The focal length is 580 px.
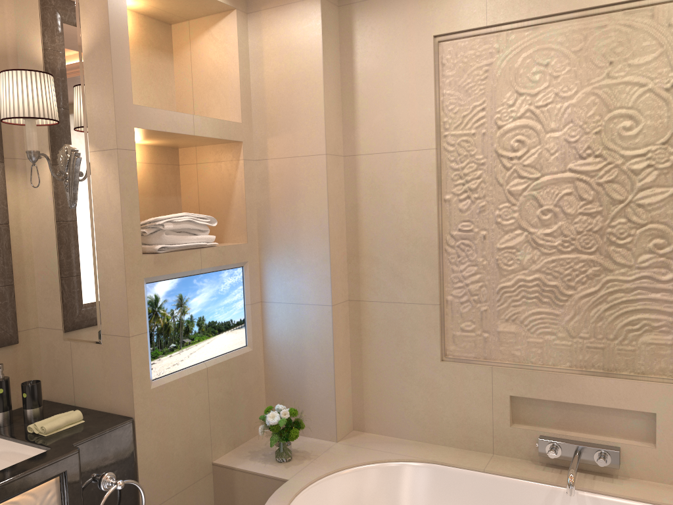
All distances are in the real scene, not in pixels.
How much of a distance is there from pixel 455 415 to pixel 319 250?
2.92 feet

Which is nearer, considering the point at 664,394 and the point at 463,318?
the point at 664,394

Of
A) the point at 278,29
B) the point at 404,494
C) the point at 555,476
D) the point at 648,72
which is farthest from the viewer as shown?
the point at 278,29

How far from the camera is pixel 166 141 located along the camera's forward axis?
7.94ft

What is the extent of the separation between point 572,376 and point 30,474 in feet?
6.01

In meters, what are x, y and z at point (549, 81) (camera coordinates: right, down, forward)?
(0.79, -0.63, 2.16)

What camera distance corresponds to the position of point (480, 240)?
7.65ft

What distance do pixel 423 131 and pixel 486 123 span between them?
0.25m

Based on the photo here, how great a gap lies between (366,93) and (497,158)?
0.63m

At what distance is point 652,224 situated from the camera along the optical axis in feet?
6.70

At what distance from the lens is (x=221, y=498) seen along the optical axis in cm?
237

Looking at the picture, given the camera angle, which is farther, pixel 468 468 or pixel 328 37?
pixel 328 37

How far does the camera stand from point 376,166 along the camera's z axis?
2.49m

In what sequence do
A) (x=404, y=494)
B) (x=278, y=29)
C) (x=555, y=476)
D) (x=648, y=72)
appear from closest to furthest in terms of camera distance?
(x=648, y=72) → (x=555, y=476) → (x=404, y=494) → (x=278, y=29)

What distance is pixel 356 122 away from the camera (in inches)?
99.2

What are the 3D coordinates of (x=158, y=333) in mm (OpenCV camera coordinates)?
(-655, 296, 2140)

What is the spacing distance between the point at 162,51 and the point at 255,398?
5.32 ft

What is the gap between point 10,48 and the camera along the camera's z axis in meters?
2.13

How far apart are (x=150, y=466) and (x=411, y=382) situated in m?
1.09

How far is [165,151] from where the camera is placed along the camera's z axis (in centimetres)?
265

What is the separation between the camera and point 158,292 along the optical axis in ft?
7.02

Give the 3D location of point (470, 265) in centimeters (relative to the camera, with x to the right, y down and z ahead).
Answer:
(54, 5, 236)
